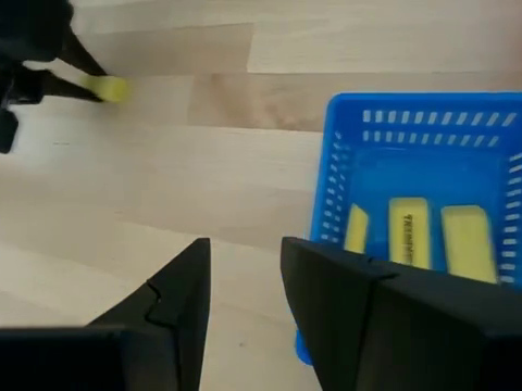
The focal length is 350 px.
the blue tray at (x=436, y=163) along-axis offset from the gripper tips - 0.124 meters.
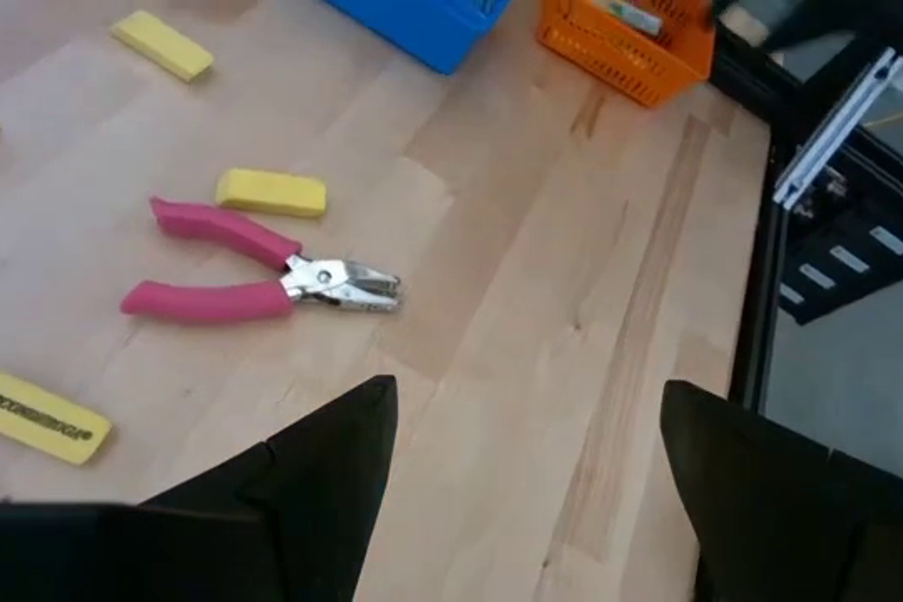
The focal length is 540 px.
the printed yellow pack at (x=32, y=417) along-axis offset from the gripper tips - 0.099 meters.
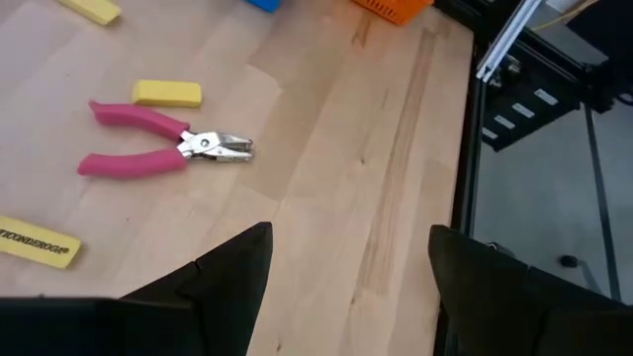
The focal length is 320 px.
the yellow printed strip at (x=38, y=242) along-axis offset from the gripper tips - 0.094 meters.
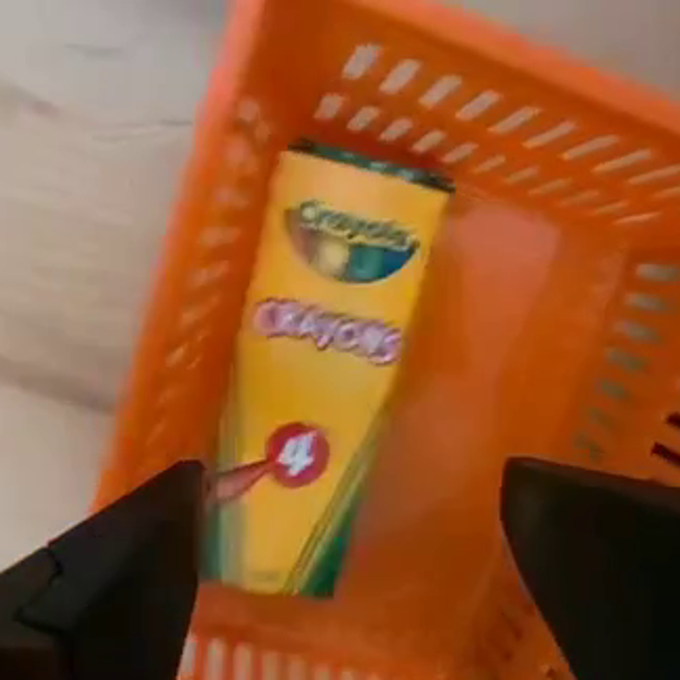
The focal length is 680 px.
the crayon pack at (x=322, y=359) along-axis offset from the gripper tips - 0.034 meters.
